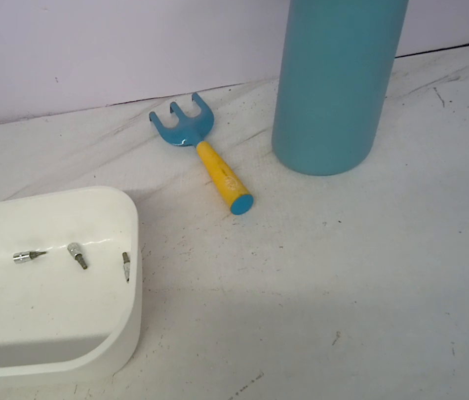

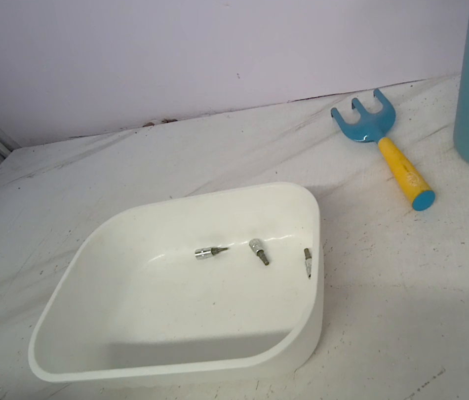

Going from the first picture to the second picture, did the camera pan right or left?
Left
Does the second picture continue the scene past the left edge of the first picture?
Yes
